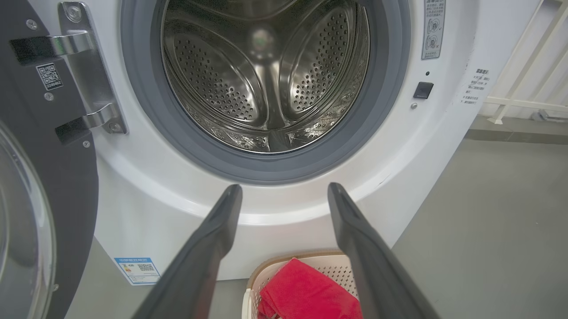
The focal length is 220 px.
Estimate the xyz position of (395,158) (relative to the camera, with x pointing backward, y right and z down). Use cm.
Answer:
(-35.7, 18.5, 0.7)

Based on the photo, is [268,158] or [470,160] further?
[470,160]

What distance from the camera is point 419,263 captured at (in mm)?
584

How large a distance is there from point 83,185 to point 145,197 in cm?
10.4

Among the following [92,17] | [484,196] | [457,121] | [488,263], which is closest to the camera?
[92,17]

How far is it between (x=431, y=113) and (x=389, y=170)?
0.352 feet

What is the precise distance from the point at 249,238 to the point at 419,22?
41.9cm

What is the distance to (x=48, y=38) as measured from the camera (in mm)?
177

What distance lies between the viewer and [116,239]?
378 mm

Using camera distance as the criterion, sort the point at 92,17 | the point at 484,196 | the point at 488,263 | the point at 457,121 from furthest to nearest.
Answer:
the point at 484,196 → the point at 488,263 → the point at 457,121 → the point at 92,17

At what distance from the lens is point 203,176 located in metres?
0.34

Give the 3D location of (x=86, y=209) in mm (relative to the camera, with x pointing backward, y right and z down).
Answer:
(-238, -220, 62)

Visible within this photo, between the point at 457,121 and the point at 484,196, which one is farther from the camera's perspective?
the point at 484,196

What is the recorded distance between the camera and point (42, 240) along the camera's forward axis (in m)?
0.19

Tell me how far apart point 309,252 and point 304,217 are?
0.351ft

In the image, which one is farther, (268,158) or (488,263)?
(488,263)

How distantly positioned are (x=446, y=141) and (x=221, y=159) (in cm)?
35.1

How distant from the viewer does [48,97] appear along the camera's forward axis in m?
0.18

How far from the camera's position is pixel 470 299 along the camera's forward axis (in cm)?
51.0

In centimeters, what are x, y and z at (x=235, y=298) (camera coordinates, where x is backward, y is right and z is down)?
(-48.6, -10.6, 32.5)

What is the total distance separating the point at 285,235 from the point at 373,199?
177mm

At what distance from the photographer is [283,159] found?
15.15 inches

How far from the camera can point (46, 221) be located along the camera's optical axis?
0.19m
